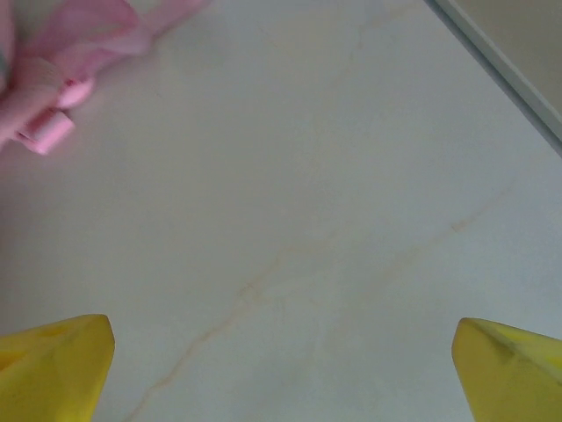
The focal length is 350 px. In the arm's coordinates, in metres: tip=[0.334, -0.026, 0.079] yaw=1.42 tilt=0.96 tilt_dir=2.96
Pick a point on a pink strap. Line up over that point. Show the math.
Pink strap: pixel (53, 97)
Going straight down, the gripper lands at: (276, 358)
Gap right in the image ~ -0.124 m
Gap up in the image ~ 0.127 m
Image right, in the arm's axes = (cos(yaw), sin(yaw)) = (cos(1.42), sin(1.42)) = (0.150, 0.989)
Image up, in the arm's axes = (-sin(yaw), cos(yaw)) = (-0.989, 0.150)
Move = gap right * image right + gap up * image up = -0.124 * (0.150, 0.989) + 0.127 * (-0.989, 0.150) = (-0.144, -0.104) m
Goal = tip + move = (0.334, -0.026) + (-0.144, -0.104) = (0.190, -0.130) m
Distance to move = sqrt((-0.144)**2 + (-0.104)**2) = 0.178 m
Lined up before the move (within 0.02 m)? 0.178 >= 0.02, so no
